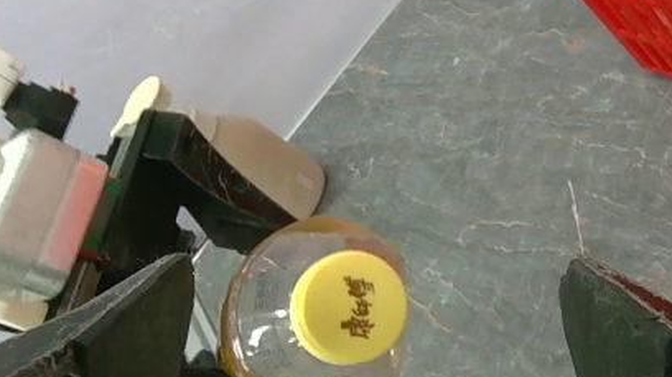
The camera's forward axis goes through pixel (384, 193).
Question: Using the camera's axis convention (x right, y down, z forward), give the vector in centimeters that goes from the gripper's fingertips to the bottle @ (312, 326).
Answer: -1.7, 1.7, 1.8

